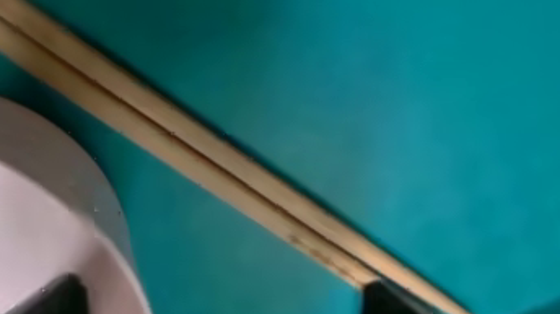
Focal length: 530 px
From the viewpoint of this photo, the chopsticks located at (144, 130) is 139 millimetres away.
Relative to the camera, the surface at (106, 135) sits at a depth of 144 millimetres.
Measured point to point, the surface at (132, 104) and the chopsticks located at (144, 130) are 8 millimetres apart.
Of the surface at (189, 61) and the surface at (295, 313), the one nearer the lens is the surface at (189, 61).
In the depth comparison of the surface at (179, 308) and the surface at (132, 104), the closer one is the surface at (132, 104).
